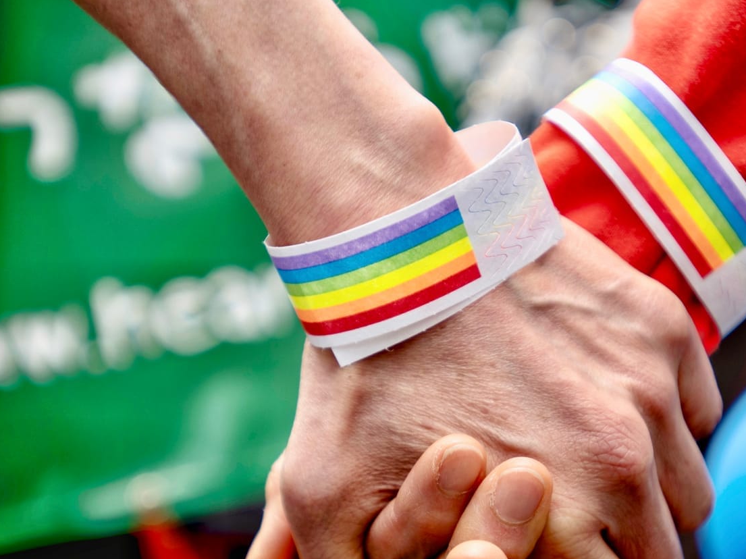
The z-distance from the camera to the rainbow paper wristband near (422, 252) is 27.9 centimetres.
The spot at (742, 535) has a depth from the camera of 40.7 centimetres.
The direct distance between the spot at (525, 413) and the spot at (742, 535) works out to 14.5 centimetres.
The vector from the spot at (706, 266) to the rainbow paper wristband near (422, 252) has a length of 9.2 centimetres.
Along the camera's viewing axis, the spot at (740, 200) is 32.8 centimetres out.
The distance from the camera to the spot at (706, 266) is 32.9 centimetres.
